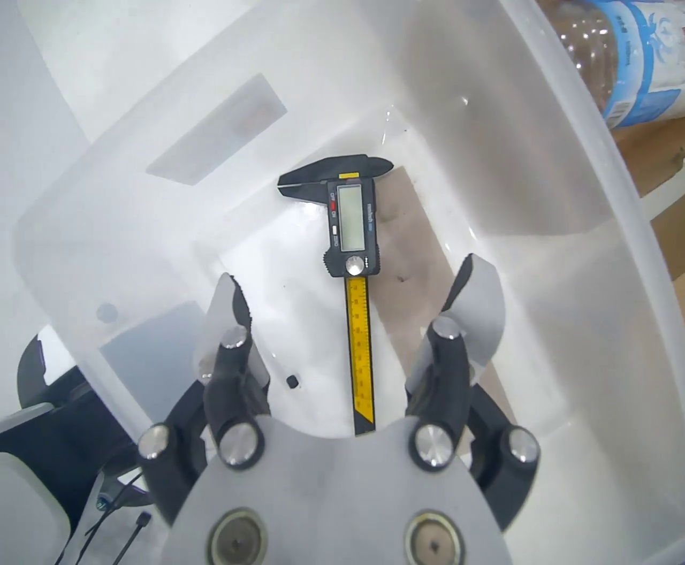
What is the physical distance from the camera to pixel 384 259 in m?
0.175

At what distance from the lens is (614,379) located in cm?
12.3

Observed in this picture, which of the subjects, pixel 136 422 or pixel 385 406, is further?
pixel 385 406

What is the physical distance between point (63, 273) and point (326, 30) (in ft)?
0.643

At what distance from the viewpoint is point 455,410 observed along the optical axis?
6.6 centimetres

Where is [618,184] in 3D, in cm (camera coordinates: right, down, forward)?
(8.6, -2.7, 7.3)

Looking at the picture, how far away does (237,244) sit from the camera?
0.586 feet

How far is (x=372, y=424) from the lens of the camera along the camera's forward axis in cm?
18.5

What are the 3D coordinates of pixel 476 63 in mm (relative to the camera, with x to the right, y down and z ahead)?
(52, -80, 93)

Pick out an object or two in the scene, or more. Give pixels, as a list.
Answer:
- clear plastic bin (535, 176)

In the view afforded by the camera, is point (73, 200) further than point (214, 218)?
No

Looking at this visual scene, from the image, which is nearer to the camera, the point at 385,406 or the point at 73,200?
the point at 73,200

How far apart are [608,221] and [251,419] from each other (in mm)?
126

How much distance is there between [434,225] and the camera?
0.171m

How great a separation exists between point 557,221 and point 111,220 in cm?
19.2

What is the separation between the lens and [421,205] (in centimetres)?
16.9

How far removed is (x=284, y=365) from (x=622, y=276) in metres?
0.190

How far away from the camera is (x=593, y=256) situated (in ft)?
0.314
